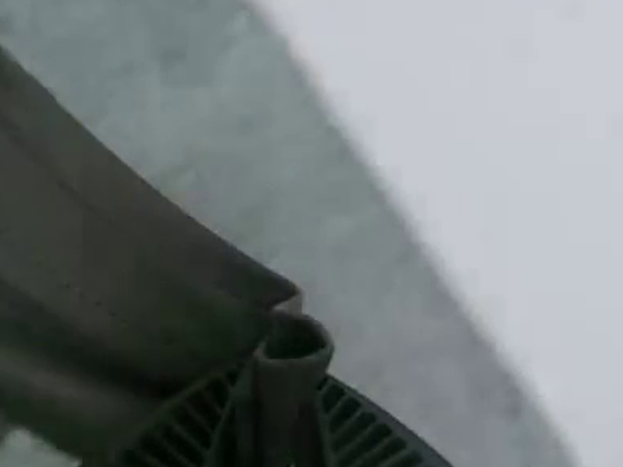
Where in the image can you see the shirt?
(8, 293)

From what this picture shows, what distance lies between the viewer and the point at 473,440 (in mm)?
360

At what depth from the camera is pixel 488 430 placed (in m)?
0.366

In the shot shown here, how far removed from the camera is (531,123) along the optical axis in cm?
26.7

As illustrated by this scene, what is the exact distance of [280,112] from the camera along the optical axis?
29.5 cm

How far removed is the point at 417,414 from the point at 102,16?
21.5 cm

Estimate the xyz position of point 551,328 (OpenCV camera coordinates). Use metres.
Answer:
(0.110, 0.044, 0.337)

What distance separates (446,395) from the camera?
349 mm

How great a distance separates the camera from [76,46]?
0.241 meters

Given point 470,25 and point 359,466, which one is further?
point 470,25

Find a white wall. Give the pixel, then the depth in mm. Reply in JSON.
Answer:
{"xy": [573, 99], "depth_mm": 250}

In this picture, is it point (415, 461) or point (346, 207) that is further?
point (346, 207)

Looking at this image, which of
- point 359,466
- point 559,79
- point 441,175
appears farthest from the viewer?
point 441,175

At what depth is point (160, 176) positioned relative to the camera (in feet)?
0.844

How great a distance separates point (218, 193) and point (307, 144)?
50 mm

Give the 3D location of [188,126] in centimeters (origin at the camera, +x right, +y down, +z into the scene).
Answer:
(-4.5, -3.9, 26.7)

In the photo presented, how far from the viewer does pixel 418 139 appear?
1.007 feet

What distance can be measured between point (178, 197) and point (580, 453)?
26.4 cm
